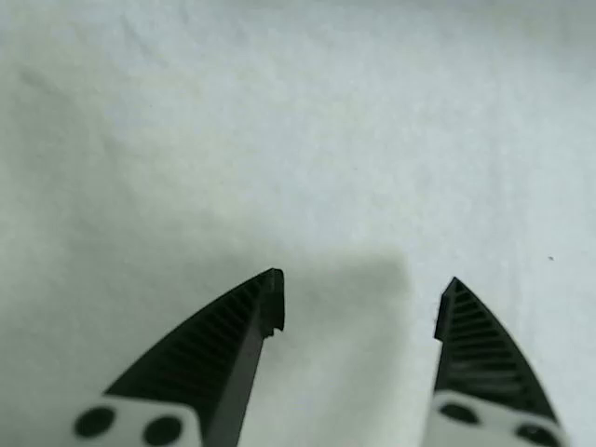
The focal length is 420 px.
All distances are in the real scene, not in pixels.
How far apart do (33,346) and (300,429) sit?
9.0 centimetres

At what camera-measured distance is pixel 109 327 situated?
0.450 ft

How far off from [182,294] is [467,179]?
100mm

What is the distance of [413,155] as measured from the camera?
139mm

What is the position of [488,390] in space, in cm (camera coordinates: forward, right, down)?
(8.2, 3.8, 3.3)

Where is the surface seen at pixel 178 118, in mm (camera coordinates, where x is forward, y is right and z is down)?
(142, -38, -33)

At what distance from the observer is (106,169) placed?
0.141 m

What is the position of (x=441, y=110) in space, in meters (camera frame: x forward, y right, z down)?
(0.141, 0.049, -0.036)

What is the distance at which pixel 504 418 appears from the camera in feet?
0.244

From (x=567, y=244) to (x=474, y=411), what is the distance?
3.41 inches

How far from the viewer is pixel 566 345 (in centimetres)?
13.4

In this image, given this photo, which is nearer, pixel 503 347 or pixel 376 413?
pixel 503 347

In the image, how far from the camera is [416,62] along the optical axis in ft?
0.466

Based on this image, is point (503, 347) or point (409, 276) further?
point (409, 276)

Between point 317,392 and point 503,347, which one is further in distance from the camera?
point 317,392

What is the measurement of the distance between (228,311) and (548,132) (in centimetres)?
11.7

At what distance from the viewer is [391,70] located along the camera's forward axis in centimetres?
14.2

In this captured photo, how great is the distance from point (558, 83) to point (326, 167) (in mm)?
82

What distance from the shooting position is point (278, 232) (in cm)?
13.8

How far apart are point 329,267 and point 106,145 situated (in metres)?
0.084

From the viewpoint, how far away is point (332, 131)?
0.461 feet
